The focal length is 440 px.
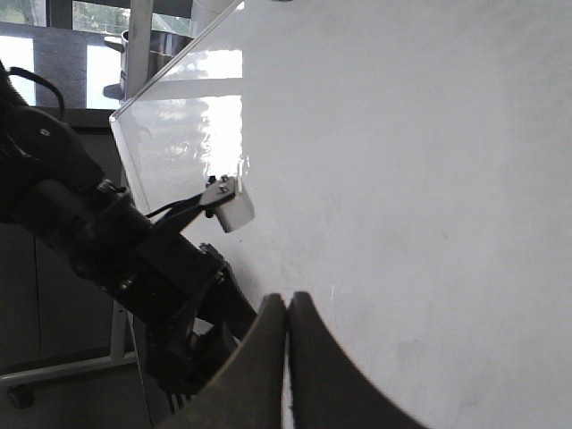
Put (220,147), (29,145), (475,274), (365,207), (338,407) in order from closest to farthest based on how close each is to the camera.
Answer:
(338,407)
(29,145)
(475,274)
(365,207)
(220,147)

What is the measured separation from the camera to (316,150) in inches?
19.15

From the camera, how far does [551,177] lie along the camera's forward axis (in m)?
0.329

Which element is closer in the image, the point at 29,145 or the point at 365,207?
the point at 29,145

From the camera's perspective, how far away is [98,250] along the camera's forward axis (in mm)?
284

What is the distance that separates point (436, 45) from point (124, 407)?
47.52 inches

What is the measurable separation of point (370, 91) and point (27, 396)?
118.2cm

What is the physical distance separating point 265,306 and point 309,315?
0.046ft

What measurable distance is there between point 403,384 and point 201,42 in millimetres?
692

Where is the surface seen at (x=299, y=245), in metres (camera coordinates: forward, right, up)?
(0.432, 0.010, -0.040)

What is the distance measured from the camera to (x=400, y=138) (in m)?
0.426

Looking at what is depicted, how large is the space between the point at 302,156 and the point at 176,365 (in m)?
0.285

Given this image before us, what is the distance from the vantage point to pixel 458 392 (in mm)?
293

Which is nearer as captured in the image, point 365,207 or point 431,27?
point 365,207

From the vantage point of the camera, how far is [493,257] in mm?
324

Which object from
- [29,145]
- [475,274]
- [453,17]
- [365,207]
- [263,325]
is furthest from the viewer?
[453,17]

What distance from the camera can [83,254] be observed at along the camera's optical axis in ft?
0.929

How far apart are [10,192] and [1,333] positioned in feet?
3.353

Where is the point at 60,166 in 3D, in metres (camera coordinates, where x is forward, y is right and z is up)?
(0.279, -0.145, 0.024)

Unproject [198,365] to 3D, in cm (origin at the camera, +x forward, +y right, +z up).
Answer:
(27.8, -5.7, -10.1)

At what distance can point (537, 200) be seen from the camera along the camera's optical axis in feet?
1.071

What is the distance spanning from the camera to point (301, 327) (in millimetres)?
92
